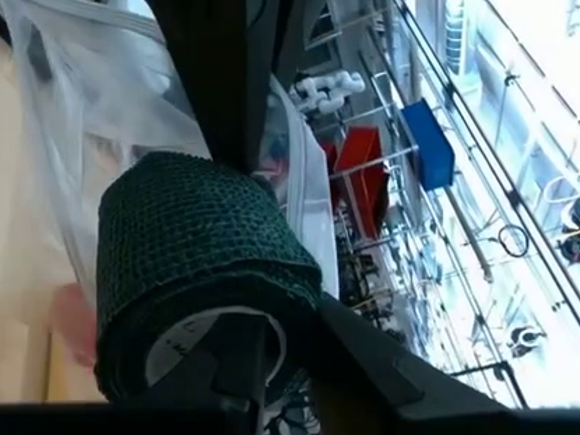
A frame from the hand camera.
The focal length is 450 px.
Which is the more faraway one, the surface at 508,168 or the dark green bandage roll at pixel 193,260? -> the surface at 508,168
Estimate depth: the surface at 352,100. In m, please. -> 4.29 meters
So which is further, the surface at 491,107 or the surface at 561,146? -> the surface at 491,107
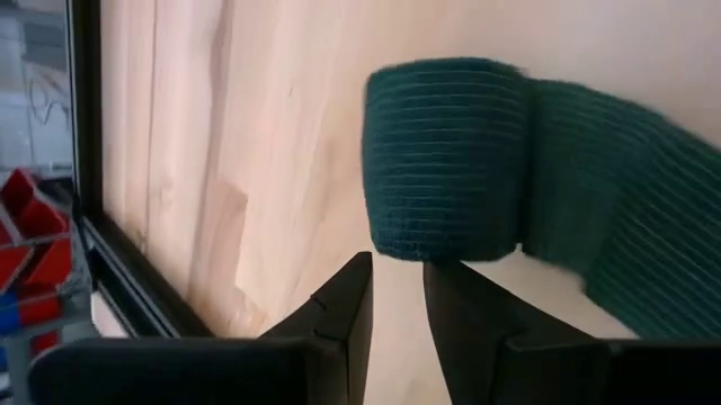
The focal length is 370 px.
Which is the more faraway one, the bandage at pixel 452,158 or the surface at 316,86? -> the surface at 316,86
Estimate depth: the surface at 653,260. In m, please. -> 0.09 meters
So which is further, the surface at 510,29 or the surface at 325,280? -> the surface at 325,280
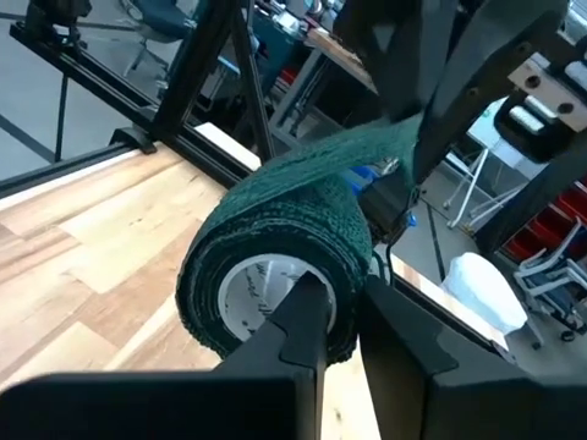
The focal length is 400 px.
Which is the more faraway one, the bandage at pixel 278,249 or the surface at 459,271? -> the surface at 459,271
Estimate depth: the surface at 306,154. In m, please. -> 0.11 meters
So which is further, the surface at 542,356 or the surface at 504,188? -> the surface at 504,188
